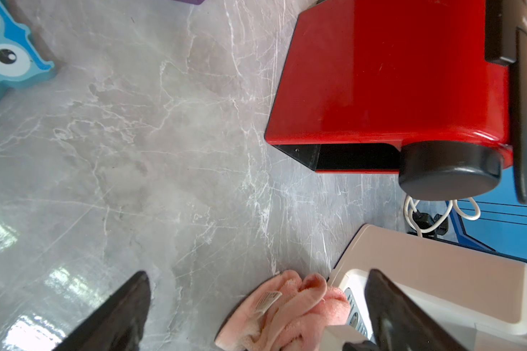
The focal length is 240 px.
Sideways and up-down adjustment to point the claw at the red machine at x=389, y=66? Use m. Tell me briefly.
It needs 0.107m to the right and 0.054m up.
To aim at the cloth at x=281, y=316, where should the TCP go, across and up or down? Use m. Tell me briefly.
Just 0.022m to the right and 0.162m down.
How far from the camera would you say the cloth is? Use m. Tell me briefly.
I'd say 0.240m.
